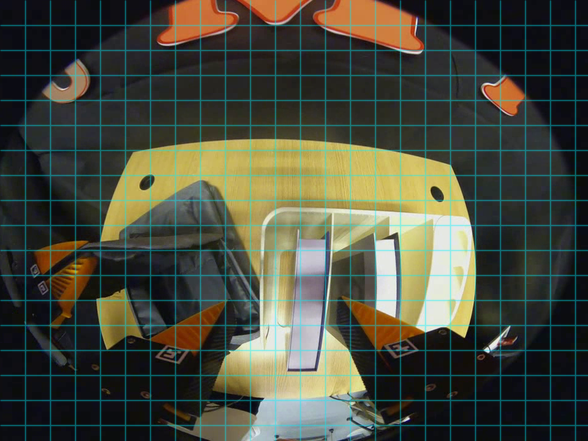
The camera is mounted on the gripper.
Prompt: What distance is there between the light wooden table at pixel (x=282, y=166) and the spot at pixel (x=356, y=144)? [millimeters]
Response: Somewhere around 258 mm.

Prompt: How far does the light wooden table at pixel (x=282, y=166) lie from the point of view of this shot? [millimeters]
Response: Estimated at 492 mm.

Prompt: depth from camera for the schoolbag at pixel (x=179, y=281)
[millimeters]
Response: 341 mm.

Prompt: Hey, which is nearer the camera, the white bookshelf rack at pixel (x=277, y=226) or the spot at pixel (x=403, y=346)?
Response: It's the spot at pixel (x=403, y=346).

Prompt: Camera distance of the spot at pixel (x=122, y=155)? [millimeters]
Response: Somewhere near 473 mm.

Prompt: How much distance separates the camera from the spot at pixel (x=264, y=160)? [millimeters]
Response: 497 mm from the camera.

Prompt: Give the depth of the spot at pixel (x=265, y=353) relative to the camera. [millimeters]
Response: I'd say 332 mm.

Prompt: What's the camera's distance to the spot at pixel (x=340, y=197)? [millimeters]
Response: 461 mm.

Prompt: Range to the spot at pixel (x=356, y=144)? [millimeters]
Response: It's about 550 mm away.

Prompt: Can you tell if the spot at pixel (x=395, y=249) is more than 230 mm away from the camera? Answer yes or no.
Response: no

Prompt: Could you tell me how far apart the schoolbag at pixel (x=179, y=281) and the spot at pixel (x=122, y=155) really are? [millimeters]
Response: They're about 594 mm apart.

